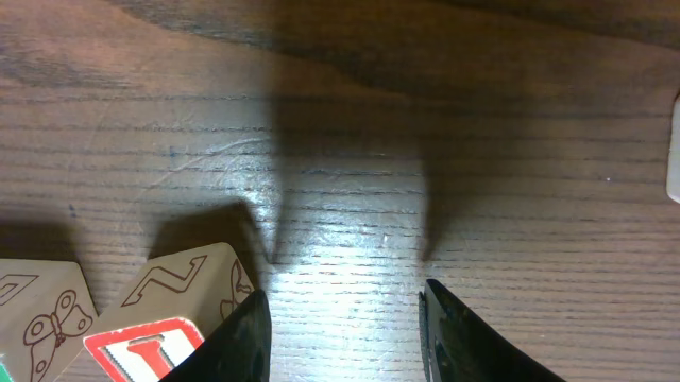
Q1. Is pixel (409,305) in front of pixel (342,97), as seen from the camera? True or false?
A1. false

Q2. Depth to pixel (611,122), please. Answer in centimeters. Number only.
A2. 8.5

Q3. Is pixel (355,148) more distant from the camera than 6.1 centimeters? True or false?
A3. true

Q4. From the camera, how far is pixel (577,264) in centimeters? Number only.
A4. 10.3

